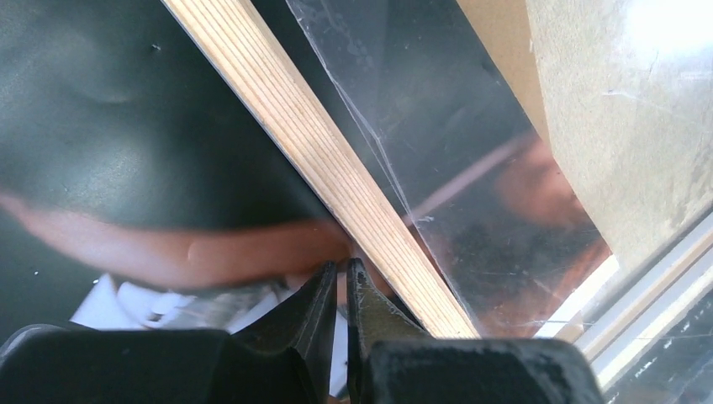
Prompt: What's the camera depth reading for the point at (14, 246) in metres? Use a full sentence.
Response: From the lens, the point at (14, 246) is about 0.11 m away.

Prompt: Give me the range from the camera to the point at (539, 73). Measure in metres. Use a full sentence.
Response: The point at (539, 73) is at a depth of 0.16 m.

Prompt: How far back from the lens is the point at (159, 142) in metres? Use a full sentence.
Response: Looking through the camera, the point at (159, 142) is about 0.11 m away.

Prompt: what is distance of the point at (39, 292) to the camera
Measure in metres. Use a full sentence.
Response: Seen from the camera, the point at (39, 292) lies at a depth of 0.12 m.

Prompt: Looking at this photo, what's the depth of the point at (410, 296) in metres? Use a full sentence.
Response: The point at (410, 296) has a depth from the camera of 0.14 m.

